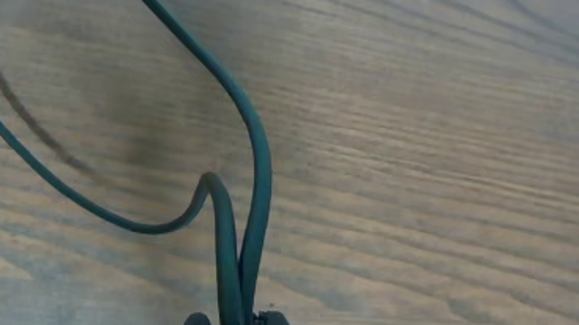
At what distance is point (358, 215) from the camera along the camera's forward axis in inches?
12.50

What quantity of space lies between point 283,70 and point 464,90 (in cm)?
13.0

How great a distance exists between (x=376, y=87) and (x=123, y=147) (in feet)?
0.549

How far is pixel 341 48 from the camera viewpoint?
0.345 m

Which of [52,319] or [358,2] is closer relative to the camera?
[52,319]

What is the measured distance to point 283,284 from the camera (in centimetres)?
29.1

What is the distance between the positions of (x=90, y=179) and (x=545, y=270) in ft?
0.949

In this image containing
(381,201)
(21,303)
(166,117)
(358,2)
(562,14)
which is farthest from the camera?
(562,14)

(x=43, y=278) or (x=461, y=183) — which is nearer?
(x=43, y=278)

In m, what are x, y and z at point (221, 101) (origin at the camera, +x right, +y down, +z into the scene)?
(-0.042, -0.037, 0.310)

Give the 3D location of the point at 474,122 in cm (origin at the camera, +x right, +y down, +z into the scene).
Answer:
(12.3, -2.7, 36.1)

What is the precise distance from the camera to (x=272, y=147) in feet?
1.024

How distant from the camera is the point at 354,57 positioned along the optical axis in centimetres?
34.6

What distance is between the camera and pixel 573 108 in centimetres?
39.1

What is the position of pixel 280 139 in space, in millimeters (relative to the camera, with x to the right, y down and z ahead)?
(-7, -14, 315)

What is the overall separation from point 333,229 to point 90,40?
184 mm

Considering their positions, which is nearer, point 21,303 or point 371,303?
point 21,303

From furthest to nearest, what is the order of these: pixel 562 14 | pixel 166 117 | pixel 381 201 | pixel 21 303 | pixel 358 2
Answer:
1. pixel 562 14
2. pixel 358 2
3. pixel 381 201
4. pixel 166 117
5. pixel 21 303

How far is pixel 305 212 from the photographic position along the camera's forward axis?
1.007 ft

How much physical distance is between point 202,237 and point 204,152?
1.97 inches

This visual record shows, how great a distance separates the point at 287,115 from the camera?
0.320 meters

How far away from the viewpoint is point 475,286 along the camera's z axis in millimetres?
328

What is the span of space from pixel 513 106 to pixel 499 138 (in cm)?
2.9
